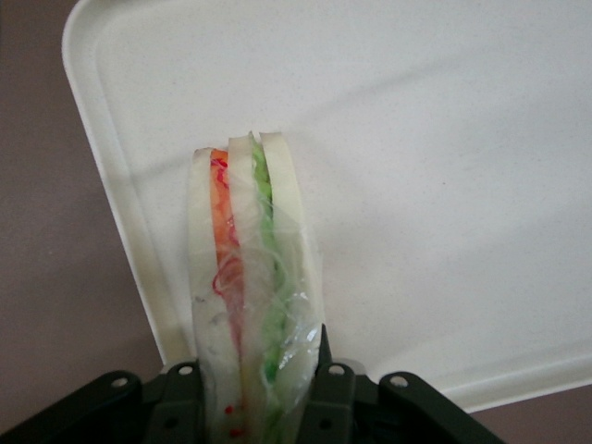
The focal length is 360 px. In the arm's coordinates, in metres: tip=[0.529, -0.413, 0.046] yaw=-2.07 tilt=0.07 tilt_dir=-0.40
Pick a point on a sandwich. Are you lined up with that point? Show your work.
Sandwich: at (248, 278)
Going straight down, the gripper lands at: (271, 341)
Error right in the image ≈ -0.005 m
Error up in the image ≈ 0.040 m
Image right, in the arm's axes = (cos(yaw), sin(yaw)) = (cos(-2.07), sin(-2.07)) = (-0.479, -0.878)
Image up, in the arm's axes = (-sin(yaw), cos(yaw)) = (0.878, -0.479)
Move = error right · image right + error up · image up = -0.005 · (-0.479, -0.878) + 0.040 · (0.878, -0.479) = (0.038, -0.015) m
Goal = tip + move = (0.529, -0.413) + (0.038, -0.015) = (0.567, -0.428) m
Distance to move = √(0.038² + (-0.015)²) = 0.041 m
Lined up (within 0.02 m)? 0.041 ≥ 0.02, so no
